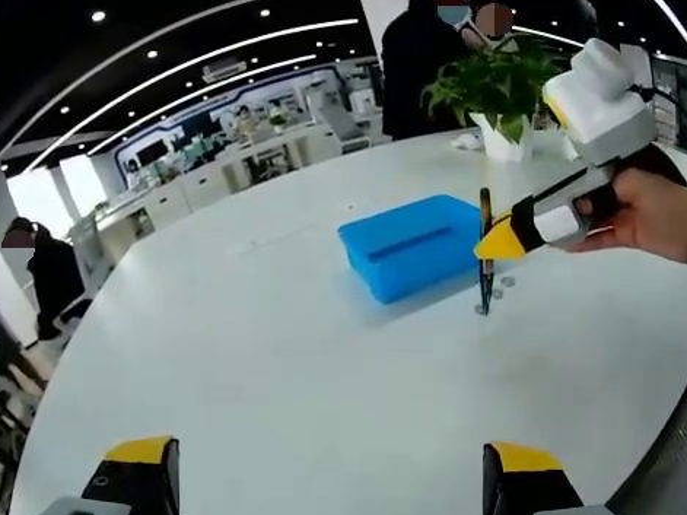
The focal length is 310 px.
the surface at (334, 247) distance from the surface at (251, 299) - 15.3 cm
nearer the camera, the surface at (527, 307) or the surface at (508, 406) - The surface at (508, 406)
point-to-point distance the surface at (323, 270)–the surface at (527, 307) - 26.9 cm
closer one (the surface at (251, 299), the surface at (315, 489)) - The surface at (315, 489)
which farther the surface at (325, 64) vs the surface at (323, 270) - The surface at (325, 64)
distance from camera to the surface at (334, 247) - 48.1 cm
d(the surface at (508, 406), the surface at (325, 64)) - 590.2 cm
